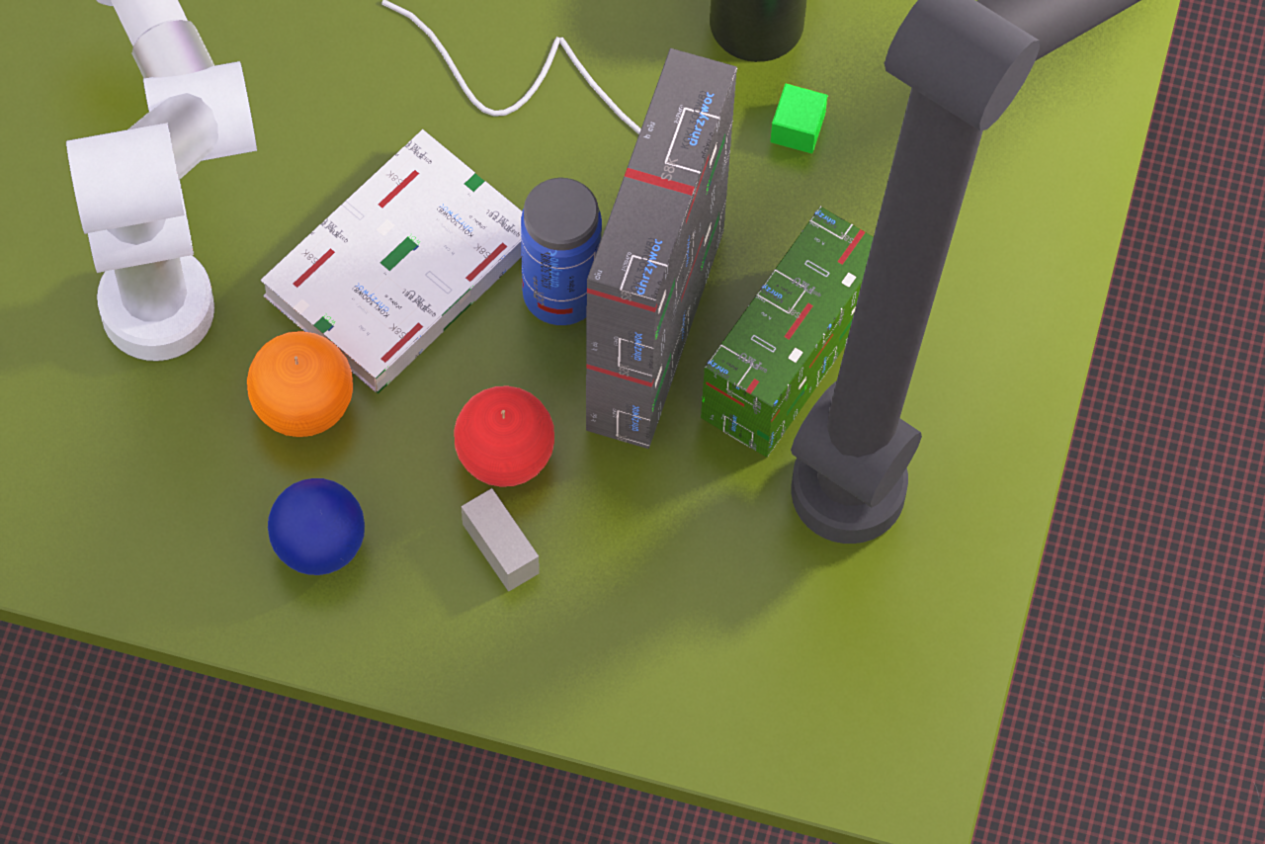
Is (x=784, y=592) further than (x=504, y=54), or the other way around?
(x=504, y=54)

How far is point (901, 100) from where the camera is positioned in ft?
9.994

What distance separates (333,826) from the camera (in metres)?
3.540

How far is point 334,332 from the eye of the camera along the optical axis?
2919 millimetres

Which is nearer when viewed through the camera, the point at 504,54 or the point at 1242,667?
the point at 504,54

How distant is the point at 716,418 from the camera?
114.42 inches

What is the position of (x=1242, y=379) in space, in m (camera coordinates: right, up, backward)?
(0.620, 0.043, -3.751)

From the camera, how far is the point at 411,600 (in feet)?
9.372

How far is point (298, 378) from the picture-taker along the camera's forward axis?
2.851 meters

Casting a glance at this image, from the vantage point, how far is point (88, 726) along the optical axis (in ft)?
11.741

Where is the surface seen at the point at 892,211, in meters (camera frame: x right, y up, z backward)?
(0.176, 0.143, -2.504)

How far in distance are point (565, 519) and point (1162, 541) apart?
3.216 ft

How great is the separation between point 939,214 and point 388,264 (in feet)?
1.992

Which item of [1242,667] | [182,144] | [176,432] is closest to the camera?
[182,144]

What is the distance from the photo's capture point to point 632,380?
9.210 ft

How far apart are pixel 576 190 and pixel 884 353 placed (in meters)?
0.325

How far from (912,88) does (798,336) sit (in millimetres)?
470
